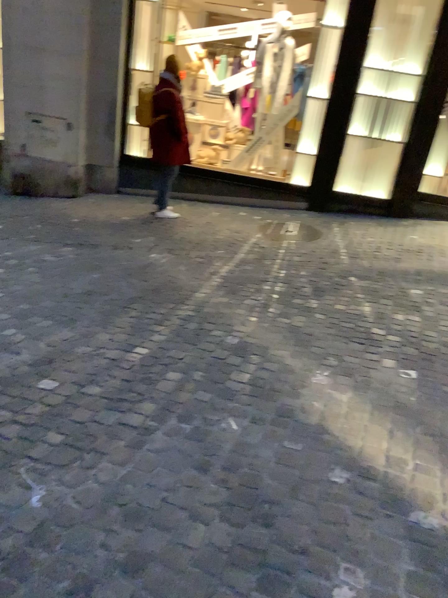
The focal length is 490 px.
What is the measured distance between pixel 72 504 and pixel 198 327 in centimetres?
160

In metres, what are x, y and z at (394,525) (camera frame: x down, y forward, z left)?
(0.80, 1.70, -0.59)

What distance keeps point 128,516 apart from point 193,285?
2392 millimetres

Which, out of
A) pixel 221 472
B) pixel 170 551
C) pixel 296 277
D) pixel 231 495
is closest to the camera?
pixel 170 551

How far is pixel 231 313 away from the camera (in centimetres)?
341

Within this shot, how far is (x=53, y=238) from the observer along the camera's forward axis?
494 centimetres

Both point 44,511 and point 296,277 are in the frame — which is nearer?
point 44,511

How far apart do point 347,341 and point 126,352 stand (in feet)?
4.46

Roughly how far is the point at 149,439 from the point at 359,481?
857 millimetres

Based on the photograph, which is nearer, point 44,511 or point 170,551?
point 170,551

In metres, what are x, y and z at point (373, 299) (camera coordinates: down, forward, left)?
(0.05, 3.84, -1.17)

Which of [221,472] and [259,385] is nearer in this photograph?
[221,472]

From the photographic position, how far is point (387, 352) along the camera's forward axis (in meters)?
2.97

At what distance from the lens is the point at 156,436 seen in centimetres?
209

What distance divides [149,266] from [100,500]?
8.90ft

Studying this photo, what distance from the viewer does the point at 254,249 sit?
4980 mm

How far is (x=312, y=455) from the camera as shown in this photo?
202cm

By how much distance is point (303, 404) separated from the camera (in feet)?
7.83

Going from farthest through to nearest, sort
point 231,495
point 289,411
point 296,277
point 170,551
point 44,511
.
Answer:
1. point 296,277
2. point 289,411
3. point 231,495
4. point 44,511
5. point 170,551

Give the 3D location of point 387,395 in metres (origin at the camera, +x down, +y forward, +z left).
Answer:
(0.52, 2.52, -0.84)

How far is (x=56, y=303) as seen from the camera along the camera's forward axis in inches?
134

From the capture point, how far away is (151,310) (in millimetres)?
3385

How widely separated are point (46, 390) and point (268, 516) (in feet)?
4.08
